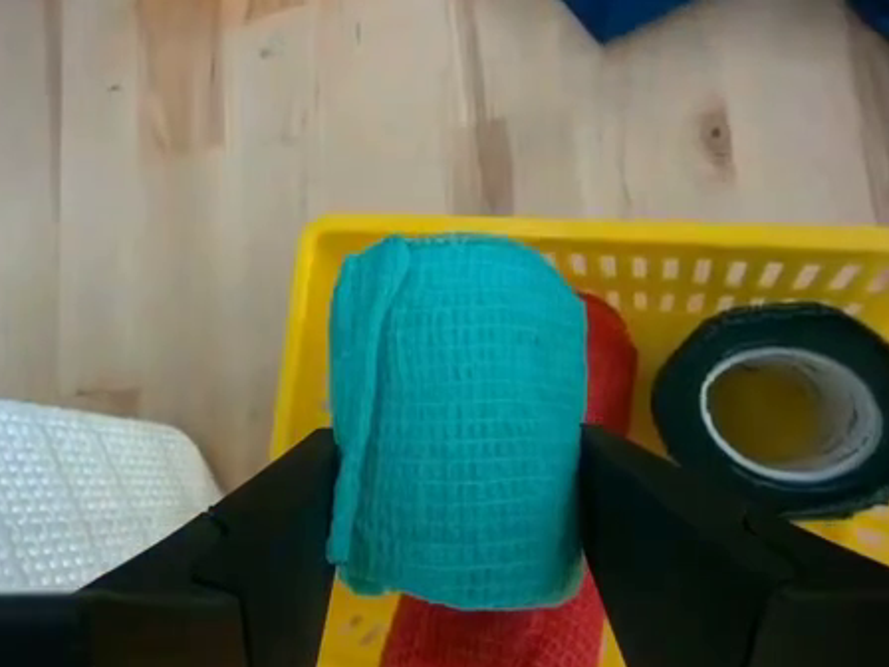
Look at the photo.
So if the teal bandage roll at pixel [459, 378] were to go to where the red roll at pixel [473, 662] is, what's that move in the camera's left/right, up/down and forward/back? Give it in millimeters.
4 mm right, 52 mm down, 13 mm forward
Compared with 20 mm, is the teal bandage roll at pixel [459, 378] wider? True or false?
true
